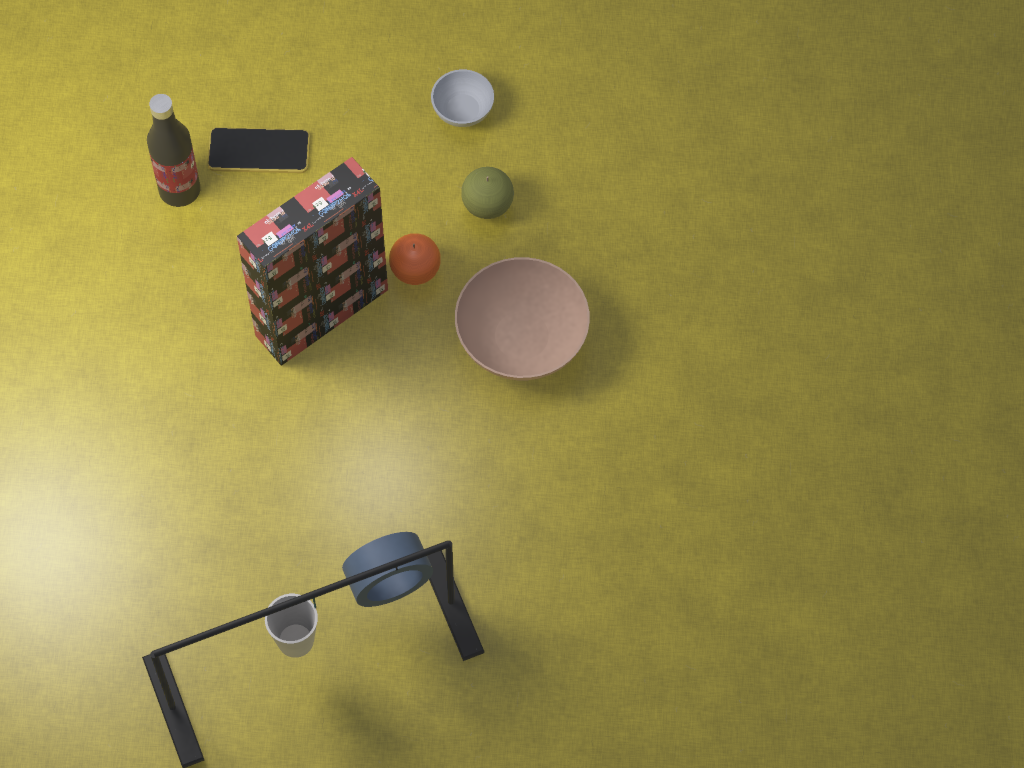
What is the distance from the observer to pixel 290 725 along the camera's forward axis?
3.37m

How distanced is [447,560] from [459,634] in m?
0.16

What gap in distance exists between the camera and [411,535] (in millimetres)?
3291

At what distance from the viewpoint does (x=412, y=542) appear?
3283 millimetres

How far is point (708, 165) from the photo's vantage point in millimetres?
3725

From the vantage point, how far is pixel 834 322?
3.62 m

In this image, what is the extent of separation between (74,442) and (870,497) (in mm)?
1080

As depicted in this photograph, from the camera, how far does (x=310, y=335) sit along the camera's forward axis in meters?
3.57

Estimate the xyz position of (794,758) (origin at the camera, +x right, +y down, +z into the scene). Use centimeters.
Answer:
(36.4, 48.2, 335.1)

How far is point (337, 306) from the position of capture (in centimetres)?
356.2

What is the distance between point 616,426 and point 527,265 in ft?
0.85

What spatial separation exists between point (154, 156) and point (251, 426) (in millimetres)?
396

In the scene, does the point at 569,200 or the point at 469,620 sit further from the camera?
the point at 569,200

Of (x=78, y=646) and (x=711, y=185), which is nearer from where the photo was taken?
(x=78, y=646)

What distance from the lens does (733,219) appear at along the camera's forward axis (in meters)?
3.69

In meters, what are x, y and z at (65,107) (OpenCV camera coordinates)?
(-0.645, -0.399, 3.760)
